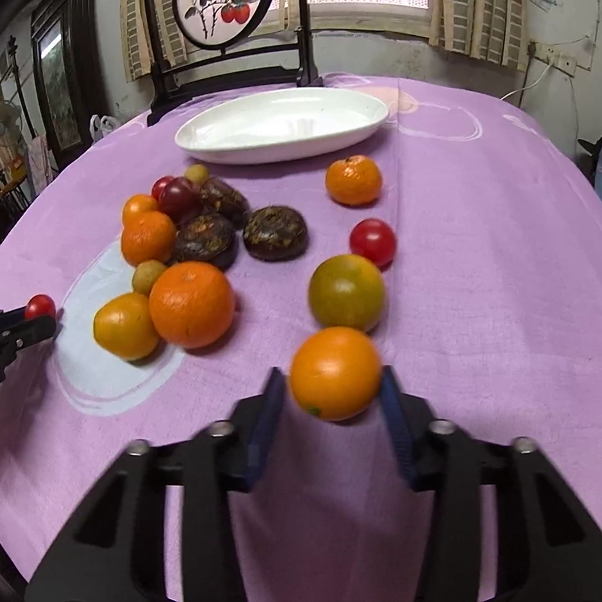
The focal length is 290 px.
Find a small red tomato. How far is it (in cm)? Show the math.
Pixel: (372, 239)
Edges: (353, 229), (395, 252)
Size in the image = sqrt((395 - 353)**2 + (252 - 229)**2) = 48 px
Actual size ~ 2.7 cm
Distance from the camera = focal length * actual size / size in the image = 290 * 2.7 / 48 = 16.3 cm
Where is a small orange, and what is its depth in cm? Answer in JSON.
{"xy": [336, 366], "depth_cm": 9.9}
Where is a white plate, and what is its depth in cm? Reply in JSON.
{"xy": [274, 126], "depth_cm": 30.9}
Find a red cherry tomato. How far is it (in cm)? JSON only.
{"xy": [156, 186], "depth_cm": 20.3}
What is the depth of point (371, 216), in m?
0.196
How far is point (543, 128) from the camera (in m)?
0.731
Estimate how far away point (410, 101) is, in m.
0.343
